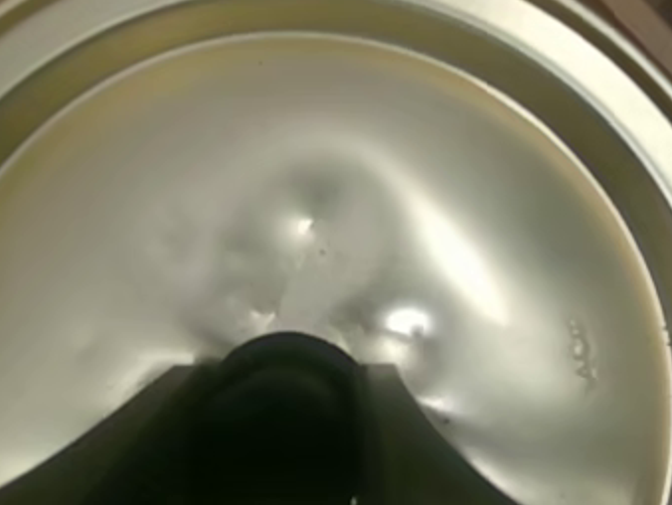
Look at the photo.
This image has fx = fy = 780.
distance from camera to the black knob at 281,476, in centimeters? 11.4 cm
Estimate how far from the lens the point at 185,390 is. Use centimeters. 11.5 cm
Say whether the point at 114,442 sits closer to the lens than the point at 38,38 does. yes
does the point at 54,490 sit closer to the lens than the point at 34,2 does yes
Out of the point at 20,504 and the point at 229,408, which one is the farther away? the point at 229,408
